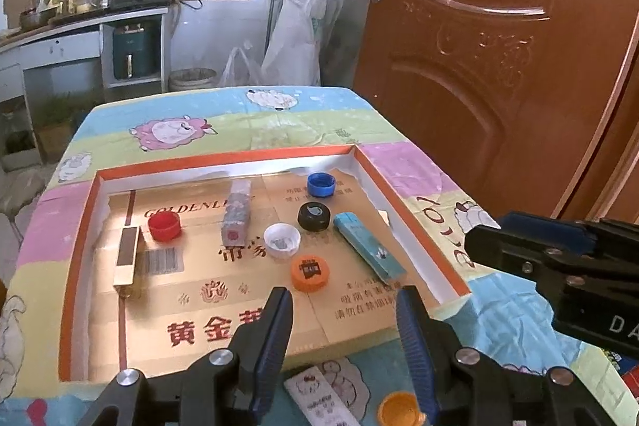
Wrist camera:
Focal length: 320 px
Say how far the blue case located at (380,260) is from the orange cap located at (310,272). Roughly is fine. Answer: 0.06m
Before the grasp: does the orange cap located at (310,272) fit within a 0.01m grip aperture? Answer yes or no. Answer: no
